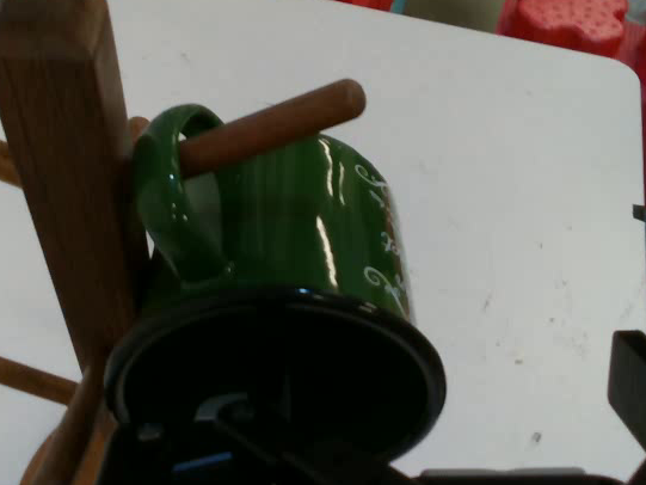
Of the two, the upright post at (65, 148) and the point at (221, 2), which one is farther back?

the point at (221, 2)

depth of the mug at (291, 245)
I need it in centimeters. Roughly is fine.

18 cm

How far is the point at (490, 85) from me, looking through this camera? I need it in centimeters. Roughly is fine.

64 cm

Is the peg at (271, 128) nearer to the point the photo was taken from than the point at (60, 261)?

yes

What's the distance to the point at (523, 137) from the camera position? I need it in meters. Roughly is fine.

0.60 m

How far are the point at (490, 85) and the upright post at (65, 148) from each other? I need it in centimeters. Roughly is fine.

54 cm

